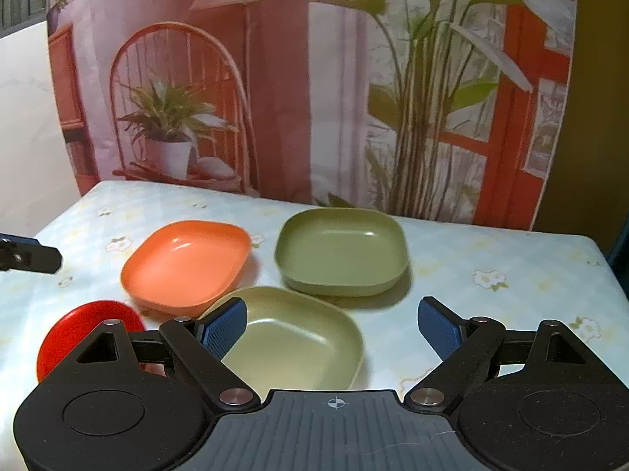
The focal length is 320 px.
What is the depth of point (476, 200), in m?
0.485
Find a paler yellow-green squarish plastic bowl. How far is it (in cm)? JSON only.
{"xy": [300, 343], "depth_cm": 28.1}
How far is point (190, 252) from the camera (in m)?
0.388
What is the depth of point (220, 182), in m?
0.630
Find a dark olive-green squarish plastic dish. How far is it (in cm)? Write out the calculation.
Location: (343, 254)
Opposite edges: (274, 252), (408, 252)
Apparent size = 408 − 274 = 134 px
Physical size ≈ 15.4 cm
Distance from the camera = focal length × physical size / apparent size = 320 × 15.4 / 134 = 36.8 cm
